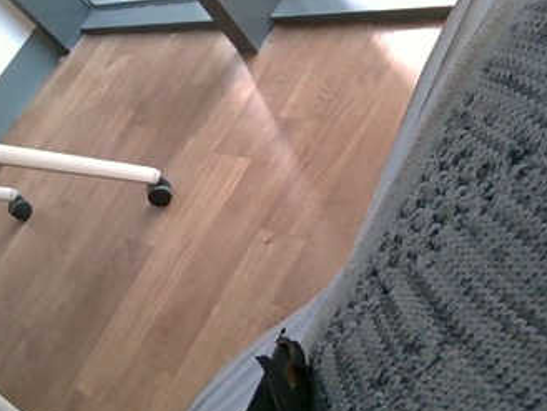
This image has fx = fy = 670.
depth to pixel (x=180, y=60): 1.64 m
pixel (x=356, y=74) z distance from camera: 1.24 m
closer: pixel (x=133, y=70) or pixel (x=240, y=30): pixel (x=240, y=30)
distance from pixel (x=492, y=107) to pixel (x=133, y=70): 1.74 m
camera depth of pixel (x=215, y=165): 1.29 m
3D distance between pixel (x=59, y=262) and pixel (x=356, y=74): 0.71 m
